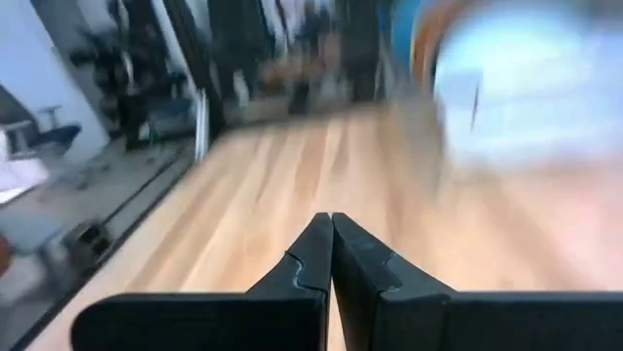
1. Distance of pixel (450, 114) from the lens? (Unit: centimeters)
28.0
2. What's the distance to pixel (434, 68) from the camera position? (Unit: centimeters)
42.4
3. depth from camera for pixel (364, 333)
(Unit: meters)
0.066
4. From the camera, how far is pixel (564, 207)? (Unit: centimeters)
31.8
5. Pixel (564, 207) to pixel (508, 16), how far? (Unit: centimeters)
23.8
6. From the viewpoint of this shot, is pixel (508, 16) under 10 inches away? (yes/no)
no
